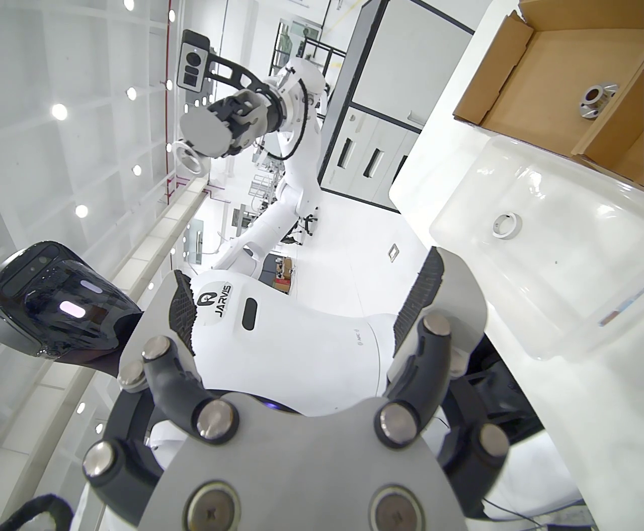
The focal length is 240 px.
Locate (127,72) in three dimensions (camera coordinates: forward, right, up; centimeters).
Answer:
(382.9, -299.5, 308.6)

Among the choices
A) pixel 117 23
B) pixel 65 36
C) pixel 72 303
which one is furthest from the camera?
pixel 117 23

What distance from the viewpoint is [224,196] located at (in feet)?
18.86

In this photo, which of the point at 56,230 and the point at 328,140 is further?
the point at 56,230

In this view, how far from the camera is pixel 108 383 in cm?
368.8

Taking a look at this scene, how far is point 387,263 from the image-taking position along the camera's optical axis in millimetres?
2119

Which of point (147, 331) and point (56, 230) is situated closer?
point (147, 331)

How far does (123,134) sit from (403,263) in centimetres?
503.4

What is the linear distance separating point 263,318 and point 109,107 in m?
5.12

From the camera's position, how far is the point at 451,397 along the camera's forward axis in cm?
7.2

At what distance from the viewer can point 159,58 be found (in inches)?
173.39

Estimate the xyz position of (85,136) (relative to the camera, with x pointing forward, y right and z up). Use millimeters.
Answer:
(3426, -3283, 1791)

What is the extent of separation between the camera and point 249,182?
5.55 metres

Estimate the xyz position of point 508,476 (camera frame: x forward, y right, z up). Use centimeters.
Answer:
(57.4, 54.2, -58.7)

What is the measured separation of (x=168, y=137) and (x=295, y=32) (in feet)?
10.97

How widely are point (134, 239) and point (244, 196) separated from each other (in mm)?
2405

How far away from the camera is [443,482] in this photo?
47mm

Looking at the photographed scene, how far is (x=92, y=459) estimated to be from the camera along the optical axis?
0.06 metres

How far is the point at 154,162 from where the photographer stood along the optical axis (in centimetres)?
499.6

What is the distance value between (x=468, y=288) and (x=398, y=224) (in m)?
2.13

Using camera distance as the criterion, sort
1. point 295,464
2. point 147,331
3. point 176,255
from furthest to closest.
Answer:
1. point 176,255
2. point 147,331
3. point 295,464

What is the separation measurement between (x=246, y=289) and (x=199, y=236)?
19.361 feet

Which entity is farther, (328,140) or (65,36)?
(65,36)
